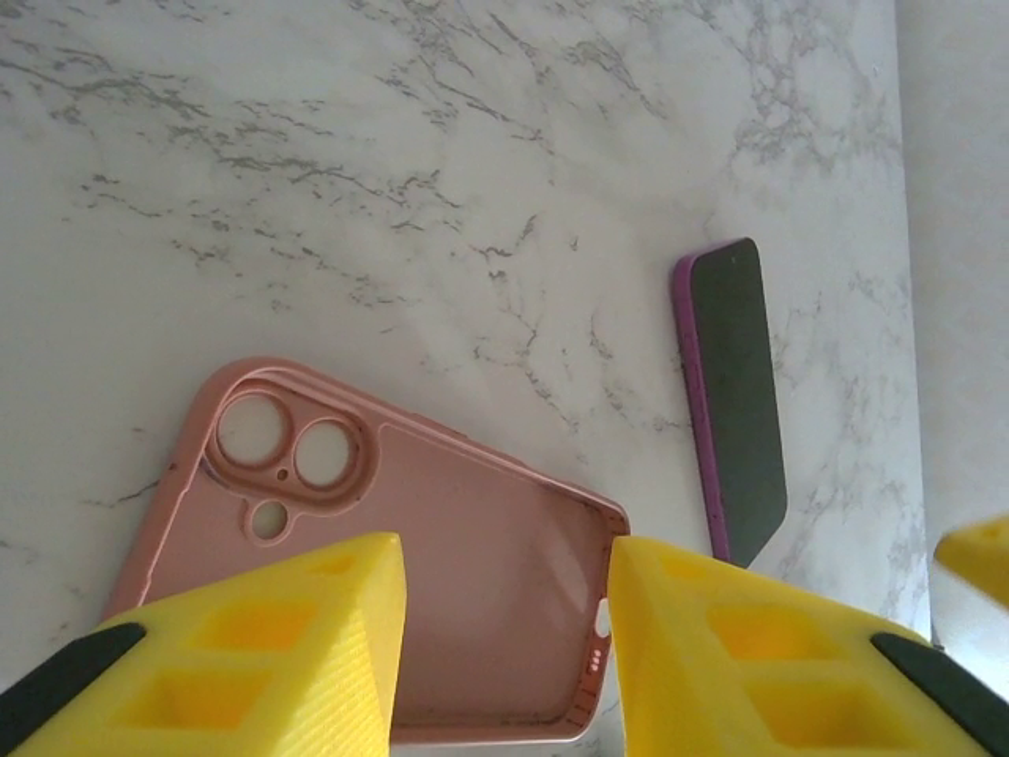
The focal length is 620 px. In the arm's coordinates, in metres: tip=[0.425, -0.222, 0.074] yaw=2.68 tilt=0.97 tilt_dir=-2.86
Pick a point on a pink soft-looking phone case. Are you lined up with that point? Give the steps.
Pink soft-looking phone case: at (506, 544)
Where the gripper would land if lowered straight down: (313, 522)
Error right in the picture ≈ 0.063 m
Error up in the picture ≈ -0.014 m
Picture right, in the arm's axes = (cos(yaw), sin(yaw)) = (cos(2.68), sin(2.68)) = (-0.895, 0.445)
Picture up, in the arm's axes = (-sin(yaw), cos(yaw)) = (-0.445, -0.895)
Move = error right * picture right + error up * picture up = 0.063 * (-0.895, 0.445) + (-0.014) * (-0.445, -0.895) = (-0.050, 0.041) m
Target = tip + move = (0.425, -0.222) + (-0.050, 0.041) = (0.375, -0.181) m
Distance to move = sqrt((-0.050)^2 + 0.041^2) = 0.065 m
Lined up (within 0.02 m)? 0.065 >= 0.02, so no
